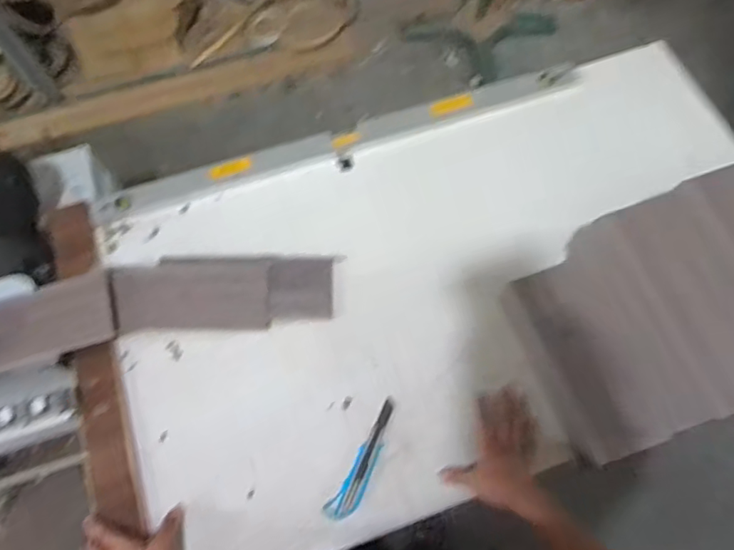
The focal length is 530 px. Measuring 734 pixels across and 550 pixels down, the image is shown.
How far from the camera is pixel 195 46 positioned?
2068mm

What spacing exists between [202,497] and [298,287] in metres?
0.36

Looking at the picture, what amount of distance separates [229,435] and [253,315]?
0.646 feet

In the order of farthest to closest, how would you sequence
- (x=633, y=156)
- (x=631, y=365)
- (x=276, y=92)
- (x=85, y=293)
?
(x=276, y=92) → (x=633, y=156) → (x=85, y=293) → (x=631, y=365)

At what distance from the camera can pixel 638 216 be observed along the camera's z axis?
73.7cm

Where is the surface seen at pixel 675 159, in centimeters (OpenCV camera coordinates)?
(59.2, -22.1, 101.5)

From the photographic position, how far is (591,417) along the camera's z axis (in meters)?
0.79

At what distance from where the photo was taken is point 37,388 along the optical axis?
872mm

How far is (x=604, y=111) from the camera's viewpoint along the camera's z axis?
3.431 feet

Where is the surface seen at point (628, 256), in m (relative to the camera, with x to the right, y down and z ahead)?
(0.367, -0.026, 0.741)

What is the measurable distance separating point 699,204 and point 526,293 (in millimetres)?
271

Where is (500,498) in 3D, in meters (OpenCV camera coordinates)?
(0.193, 0.323, 0.765)

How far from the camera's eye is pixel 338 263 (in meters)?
0.95

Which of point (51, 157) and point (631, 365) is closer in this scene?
point (631, 365)

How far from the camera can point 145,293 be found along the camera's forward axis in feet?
2.93

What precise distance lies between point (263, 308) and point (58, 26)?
5.760 ft

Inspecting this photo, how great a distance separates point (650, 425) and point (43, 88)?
2.25m

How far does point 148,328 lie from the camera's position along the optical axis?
89.2 cm

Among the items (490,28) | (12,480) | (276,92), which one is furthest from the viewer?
(490,28)

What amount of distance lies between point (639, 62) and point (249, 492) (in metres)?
1.09

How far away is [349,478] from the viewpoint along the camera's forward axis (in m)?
0.80

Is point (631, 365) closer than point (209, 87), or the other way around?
point (631, 365)

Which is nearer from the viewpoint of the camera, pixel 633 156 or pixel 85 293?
pixel 85 293
